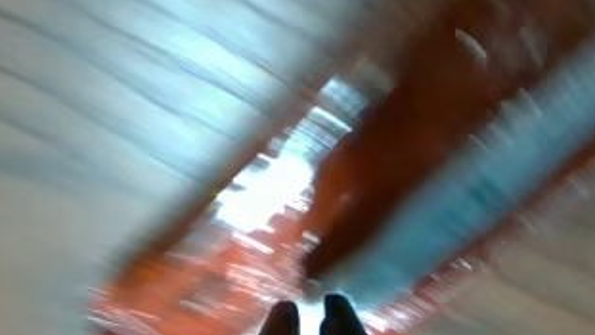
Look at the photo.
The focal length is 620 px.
Prompt: Looking at this photo, what's the depth of the spot at pixel (87, 67) in m?
Response: I'd say 0.111 meters.

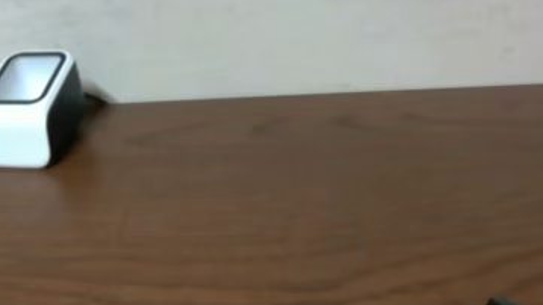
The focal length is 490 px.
Prompt: Looking at this photo, what's the depth of the spot at pixel (204, 95) in m?
Response: I'd say 0.608 meters.

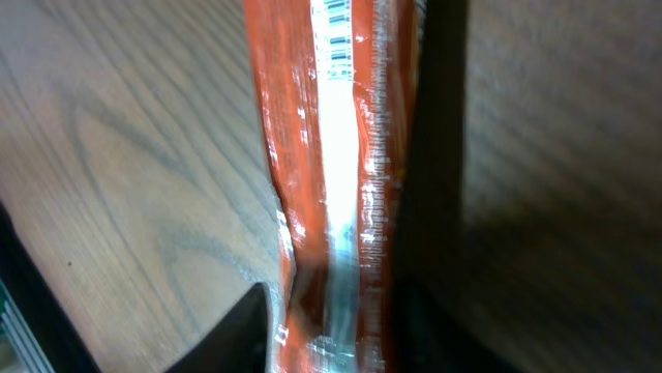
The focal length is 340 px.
Prompt: Looking at this photo, what's the depth of the spot at pixel (222, 208) in m?
Response: I'd say 0.130 meters.

